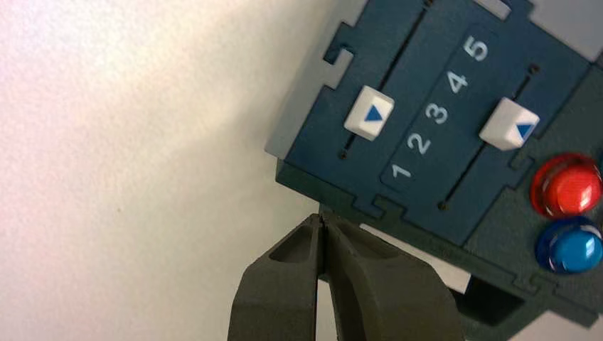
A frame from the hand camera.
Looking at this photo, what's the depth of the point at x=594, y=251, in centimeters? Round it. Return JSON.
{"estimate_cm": 14}
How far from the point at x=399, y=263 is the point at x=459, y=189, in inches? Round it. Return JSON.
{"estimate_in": 3}
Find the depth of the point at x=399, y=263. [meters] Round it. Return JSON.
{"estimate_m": 0.08}
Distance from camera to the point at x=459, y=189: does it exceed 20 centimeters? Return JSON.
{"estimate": false}
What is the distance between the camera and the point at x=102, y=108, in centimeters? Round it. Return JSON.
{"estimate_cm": 21}
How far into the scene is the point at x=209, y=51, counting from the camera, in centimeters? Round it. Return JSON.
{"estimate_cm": 20}
